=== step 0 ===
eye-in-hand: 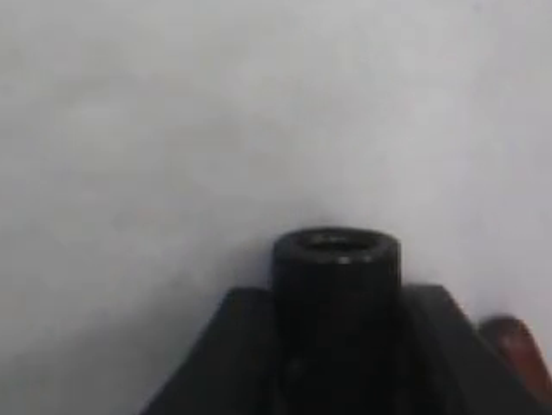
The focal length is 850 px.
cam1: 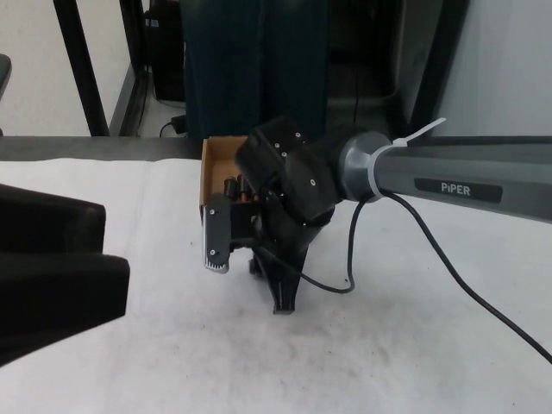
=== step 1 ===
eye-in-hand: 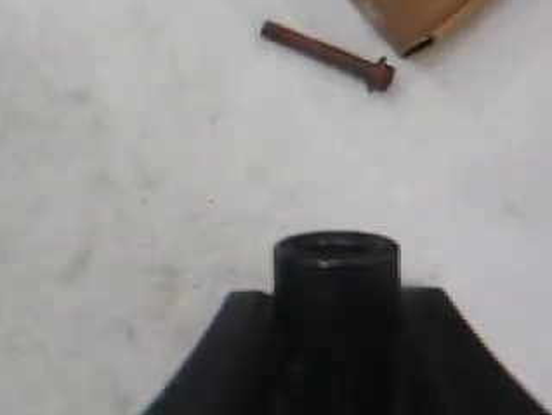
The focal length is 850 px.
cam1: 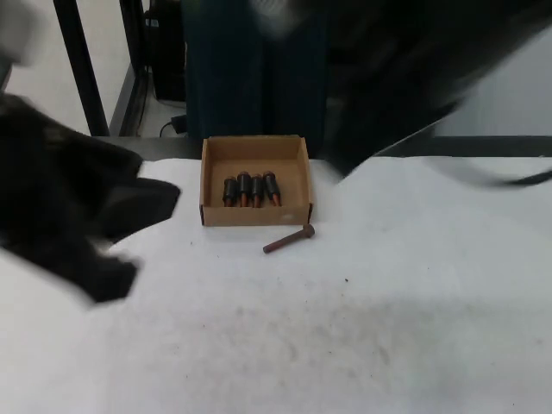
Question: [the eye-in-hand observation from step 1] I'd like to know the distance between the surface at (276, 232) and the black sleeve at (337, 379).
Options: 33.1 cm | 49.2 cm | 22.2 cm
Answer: 33.1 cm

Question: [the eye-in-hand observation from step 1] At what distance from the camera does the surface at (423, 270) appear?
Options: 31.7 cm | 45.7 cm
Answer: 45.7 cm

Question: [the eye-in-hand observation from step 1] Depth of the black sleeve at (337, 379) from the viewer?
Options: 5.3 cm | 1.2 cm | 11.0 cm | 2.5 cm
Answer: 11.0 cm

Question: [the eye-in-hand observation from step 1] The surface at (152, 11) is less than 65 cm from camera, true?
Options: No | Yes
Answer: Yes

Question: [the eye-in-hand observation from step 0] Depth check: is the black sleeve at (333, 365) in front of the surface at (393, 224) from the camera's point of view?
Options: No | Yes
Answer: Yes

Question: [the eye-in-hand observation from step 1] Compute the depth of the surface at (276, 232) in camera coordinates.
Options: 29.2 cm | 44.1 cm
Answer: 44.1 cm

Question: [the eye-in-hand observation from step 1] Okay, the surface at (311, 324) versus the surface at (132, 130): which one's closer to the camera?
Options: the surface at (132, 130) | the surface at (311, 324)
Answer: the surface at (311, 324)

